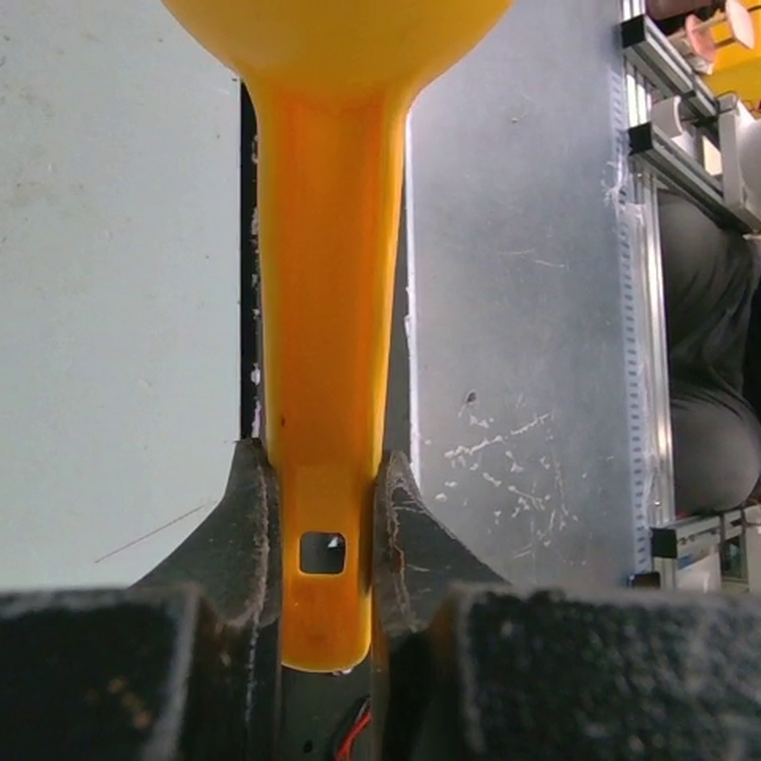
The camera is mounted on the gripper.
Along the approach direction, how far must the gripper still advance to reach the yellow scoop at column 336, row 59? Roughly 0.5 in ahead of the tips.
